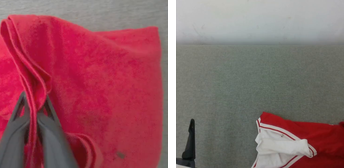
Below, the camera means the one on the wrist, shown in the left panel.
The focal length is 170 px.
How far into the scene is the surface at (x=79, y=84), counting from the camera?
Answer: 14.6 cm.
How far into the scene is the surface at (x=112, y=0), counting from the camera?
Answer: 15.8 cm.
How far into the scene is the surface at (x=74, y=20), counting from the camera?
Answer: 15.8 cm.
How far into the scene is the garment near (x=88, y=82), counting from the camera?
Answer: 14.6 cm.
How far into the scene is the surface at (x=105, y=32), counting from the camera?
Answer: 15.2 cm.
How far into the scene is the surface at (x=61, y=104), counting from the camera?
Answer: 14.4 cm.
